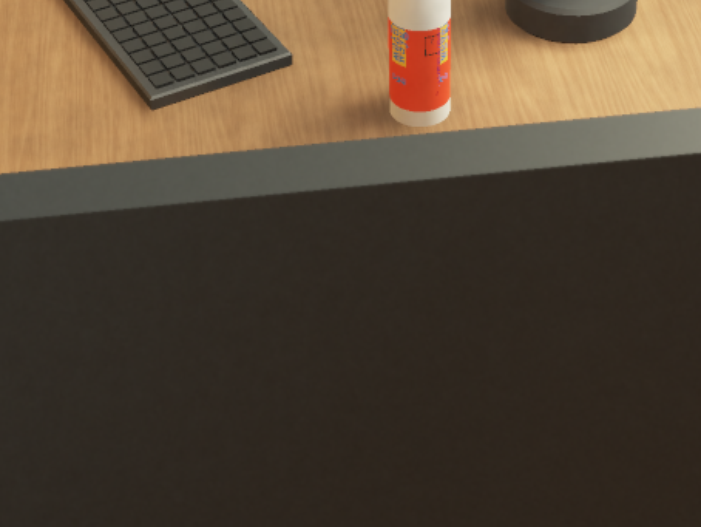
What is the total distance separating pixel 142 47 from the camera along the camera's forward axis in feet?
4.937

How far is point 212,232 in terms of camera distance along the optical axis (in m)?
0.470

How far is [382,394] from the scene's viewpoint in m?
0.517

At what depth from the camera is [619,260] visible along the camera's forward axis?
1.624 ft

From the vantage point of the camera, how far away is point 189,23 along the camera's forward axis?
5.020 ft

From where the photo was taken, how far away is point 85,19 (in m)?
1.548

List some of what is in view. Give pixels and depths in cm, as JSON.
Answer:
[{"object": "bottle", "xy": [419, 36], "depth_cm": 138.0}]

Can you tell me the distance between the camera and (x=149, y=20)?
1.541m
